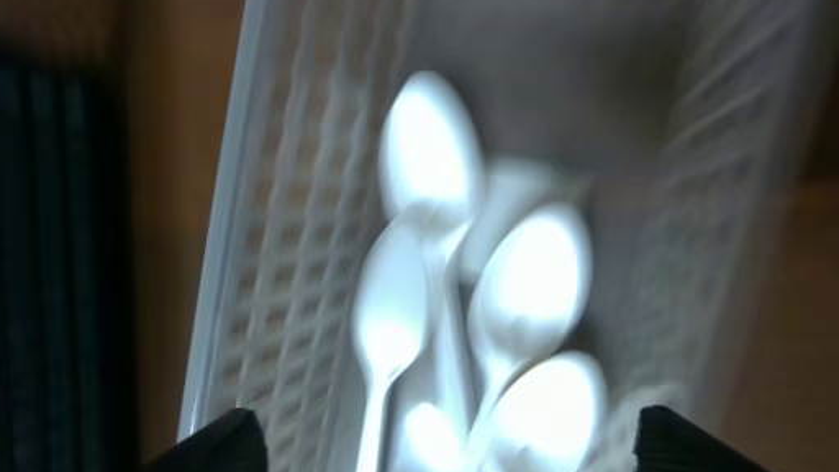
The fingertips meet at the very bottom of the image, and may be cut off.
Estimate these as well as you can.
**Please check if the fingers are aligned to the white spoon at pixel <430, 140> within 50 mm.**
yes

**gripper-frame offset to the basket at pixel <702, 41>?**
92 mm right; 63 mm up; 133 mm forward

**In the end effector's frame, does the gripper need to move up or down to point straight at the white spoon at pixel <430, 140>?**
up

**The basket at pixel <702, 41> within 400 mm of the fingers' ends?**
yes

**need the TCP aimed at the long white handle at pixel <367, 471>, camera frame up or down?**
down

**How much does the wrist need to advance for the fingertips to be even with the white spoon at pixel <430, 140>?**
126 mm

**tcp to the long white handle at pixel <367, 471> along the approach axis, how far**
94 mm

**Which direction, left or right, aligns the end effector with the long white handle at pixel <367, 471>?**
left

